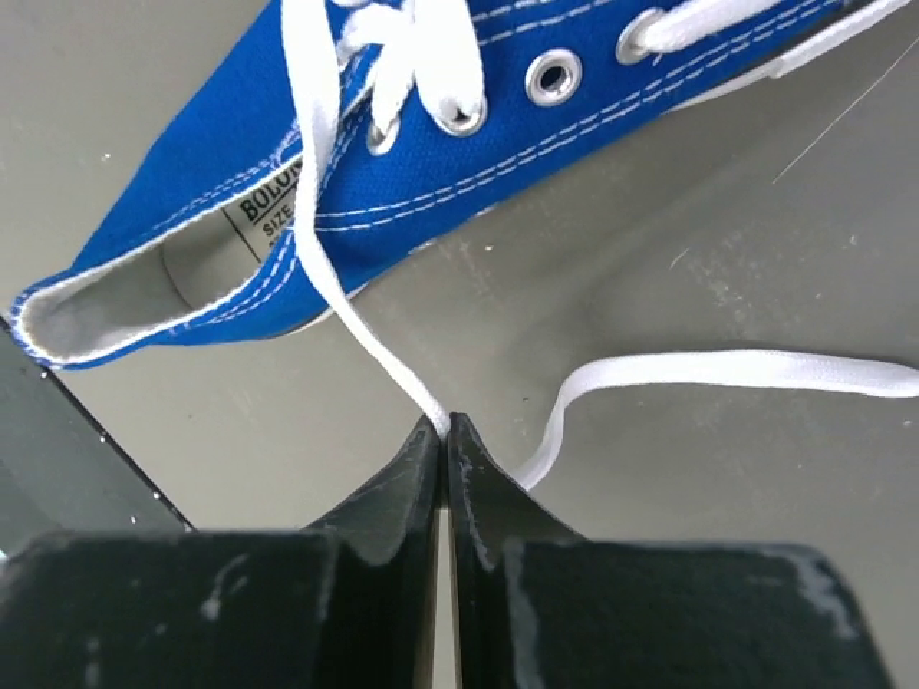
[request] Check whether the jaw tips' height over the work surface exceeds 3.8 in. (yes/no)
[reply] No.
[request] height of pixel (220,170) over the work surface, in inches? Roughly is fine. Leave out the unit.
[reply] 2
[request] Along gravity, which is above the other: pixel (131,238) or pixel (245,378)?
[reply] pixel (131,238)
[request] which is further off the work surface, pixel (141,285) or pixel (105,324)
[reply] pixel (105,324)
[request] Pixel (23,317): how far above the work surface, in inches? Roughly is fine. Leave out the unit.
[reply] 3
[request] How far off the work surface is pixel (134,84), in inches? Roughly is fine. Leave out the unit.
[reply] 0
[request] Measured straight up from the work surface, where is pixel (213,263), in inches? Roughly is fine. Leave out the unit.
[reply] 1
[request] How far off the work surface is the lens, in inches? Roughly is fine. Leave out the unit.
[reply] 7
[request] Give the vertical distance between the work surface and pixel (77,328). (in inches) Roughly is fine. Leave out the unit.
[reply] 3
